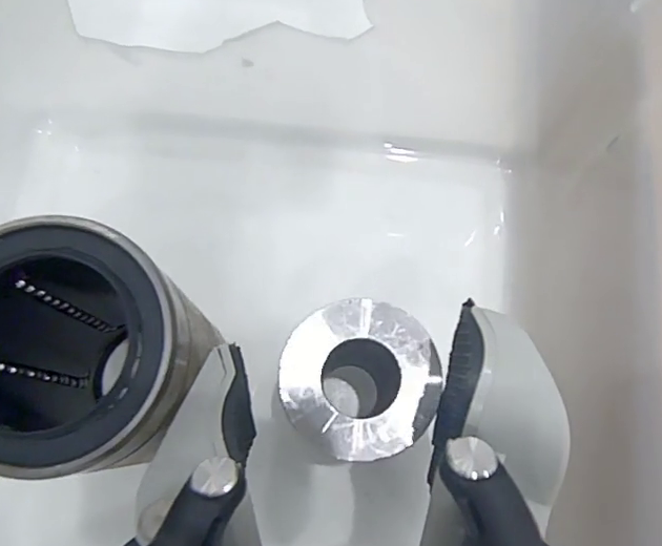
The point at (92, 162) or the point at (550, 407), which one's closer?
point at (550, 407)

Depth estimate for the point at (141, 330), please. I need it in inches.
4.0

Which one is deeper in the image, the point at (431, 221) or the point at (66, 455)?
point at (431, 221)

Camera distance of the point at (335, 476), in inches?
6.1

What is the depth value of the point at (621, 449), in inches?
4.1

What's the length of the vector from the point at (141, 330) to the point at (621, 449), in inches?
4.2

